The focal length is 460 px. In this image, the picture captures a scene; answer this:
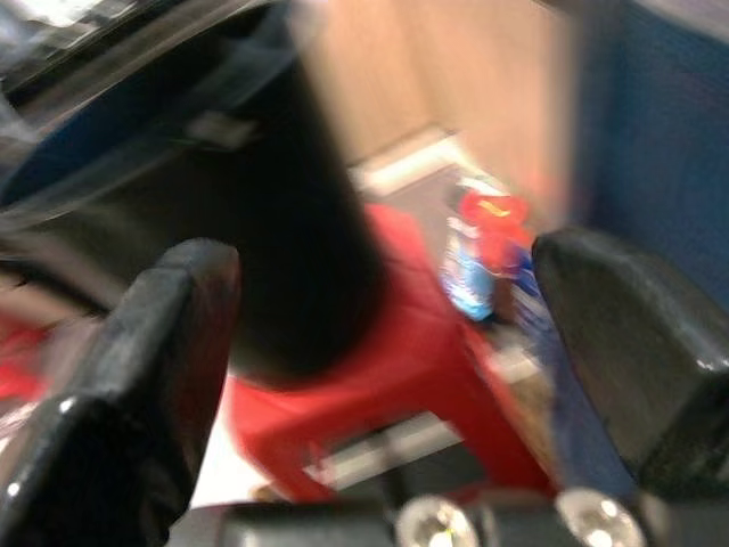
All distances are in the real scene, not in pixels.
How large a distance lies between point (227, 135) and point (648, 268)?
0.245 metres

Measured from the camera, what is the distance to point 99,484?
61 mm

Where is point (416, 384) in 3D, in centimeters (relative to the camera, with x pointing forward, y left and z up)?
(44.6, -5.0, -11.3)

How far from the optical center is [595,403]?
0.277 feet

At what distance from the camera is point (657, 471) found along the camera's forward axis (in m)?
0.068

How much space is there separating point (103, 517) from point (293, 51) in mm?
292

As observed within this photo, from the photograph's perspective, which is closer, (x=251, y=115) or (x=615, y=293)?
(x=615, y=293)

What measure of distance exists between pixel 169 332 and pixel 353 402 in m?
0.409

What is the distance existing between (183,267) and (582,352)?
0.073 m

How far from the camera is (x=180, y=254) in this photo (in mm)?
80

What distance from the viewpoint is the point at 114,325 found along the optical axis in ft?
0.210

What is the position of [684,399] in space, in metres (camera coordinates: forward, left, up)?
(0.062, -0.043, -0.018)

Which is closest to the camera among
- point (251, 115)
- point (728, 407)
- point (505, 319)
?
point (728, 407)

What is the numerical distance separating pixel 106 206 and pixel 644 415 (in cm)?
27.7

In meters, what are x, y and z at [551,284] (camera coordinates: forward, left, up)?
(0.095, -0.039, -0.003)

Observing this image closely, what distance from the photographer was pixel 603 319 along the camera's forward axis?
7.9 centimetres

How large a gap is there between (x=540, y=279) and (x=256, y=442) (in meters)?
0.425

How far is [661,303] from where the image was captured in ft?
0.217

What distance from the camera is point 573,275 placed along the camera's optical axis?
0.283 feet

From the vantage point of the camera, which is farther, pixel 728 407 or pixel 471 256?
pixel 471 256

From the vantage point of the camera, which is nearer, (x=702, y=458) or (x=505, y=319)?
(x=702, y=458)

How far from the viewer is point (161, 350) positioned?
6.2 centimetres

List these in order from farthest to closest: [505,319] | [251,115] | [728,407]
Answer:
[505,319]
[251,115]
[728,407]
